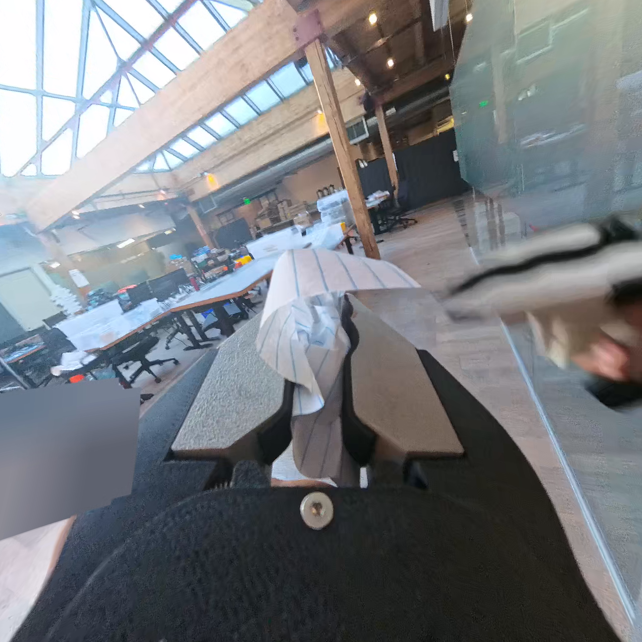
At what distance from the camera does the spot at pixel (352, 171) appear? Roughly is fine. -> 363 centimetres
What's the spatial distance between the spot at pixel (34, 631) and the spot at pixel (545, 370)? Roughly is fine. -> 202 centimetres
1.9 centimetres — is the spot at pixel (34, 631) closer than that to the camera? -> no
